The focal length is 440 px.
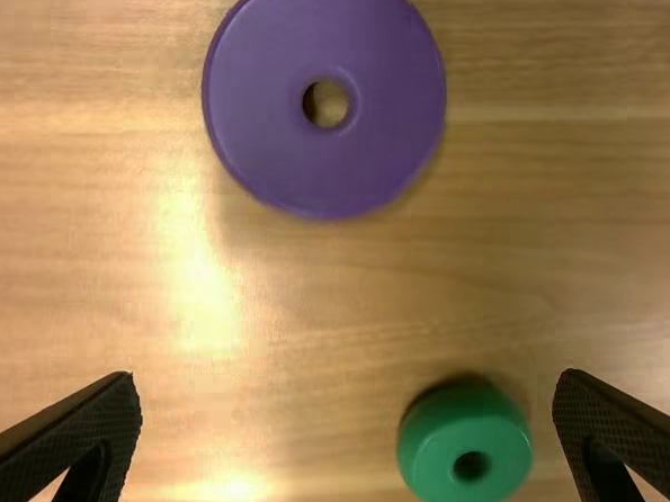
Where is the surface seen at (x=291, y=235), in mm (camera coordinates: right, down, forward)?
(-16, -6, 164)

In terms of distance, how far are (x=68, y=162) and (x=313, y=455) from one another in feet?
0.51

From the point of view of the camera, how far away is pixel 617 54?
0.15 m

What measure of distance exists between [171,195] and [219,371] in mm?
74

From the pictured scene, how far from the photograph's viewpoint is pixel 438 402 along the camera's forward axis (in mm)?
180

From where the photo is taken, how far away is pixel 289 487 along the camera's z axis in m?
0.20

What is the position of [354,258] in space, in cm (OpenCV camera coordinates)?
(0.7, 0.3, 16.9)

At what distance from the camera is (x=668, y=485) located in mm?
57

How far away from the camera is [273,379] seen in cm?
18.4

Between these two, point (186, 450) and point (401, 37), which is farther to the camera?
point (186, 450)

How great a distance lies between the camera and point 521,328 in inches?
7.21

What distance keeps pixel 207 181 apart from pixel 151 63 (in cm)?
4.2

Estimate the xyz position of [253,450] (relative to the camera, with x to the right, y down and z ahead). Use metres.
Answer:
(-0.036, 0.088, 0.195)

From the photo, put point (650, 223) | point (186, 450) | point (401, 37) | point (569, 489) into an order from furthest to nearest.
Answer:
1. point (569, 489)
2. point (186, 450)
3. point (650, 223)
4. point (401, 37)

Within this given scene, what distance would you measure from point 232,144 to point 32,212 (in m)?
0.08

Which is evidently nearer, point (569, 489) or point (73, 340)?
point (73, 340)

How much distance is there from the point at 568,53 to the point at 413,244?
8.5 cm

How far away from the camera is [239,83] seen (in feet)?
0.42

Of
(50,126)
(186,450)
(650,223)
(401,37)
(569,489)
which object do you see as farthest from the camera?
(569,489)

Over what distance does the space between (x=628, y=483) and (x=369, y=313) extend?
0.383ft

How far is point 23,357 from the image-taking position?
0.571 feet

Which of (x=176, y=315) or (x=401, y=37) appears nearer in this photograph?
(x=401, y=37)

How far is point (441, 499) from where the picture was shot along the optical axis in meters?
0.18
